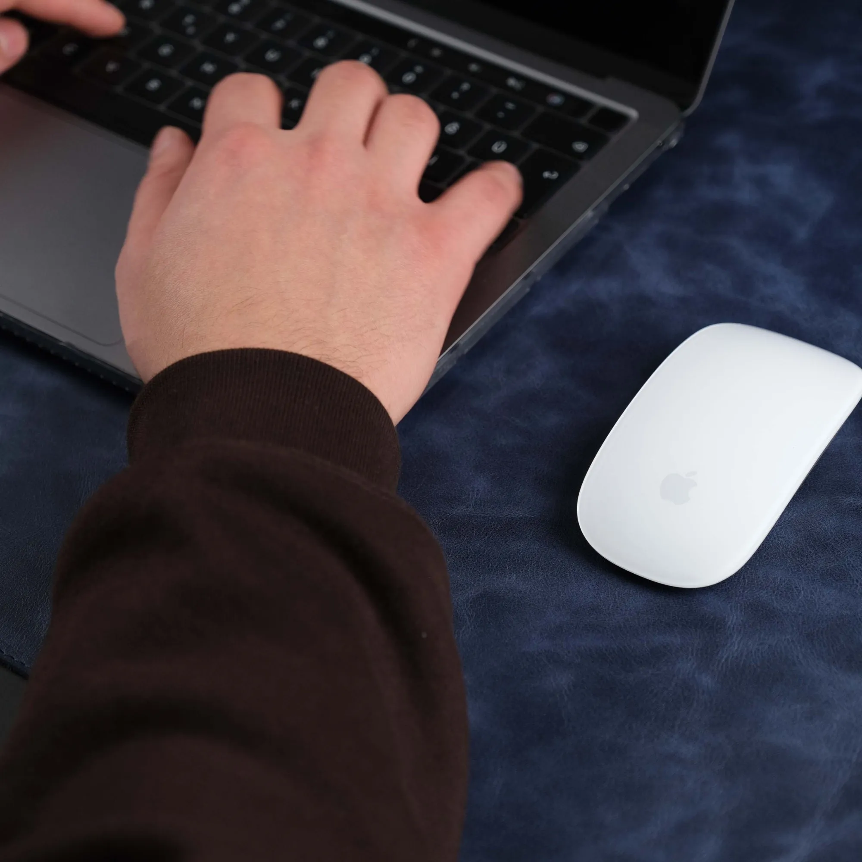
Which object, the ribbed cuff located at (267,410) or the black key located at (565,136), has the longer longest side? Answer in JSON. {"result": "ribbed cuff"}
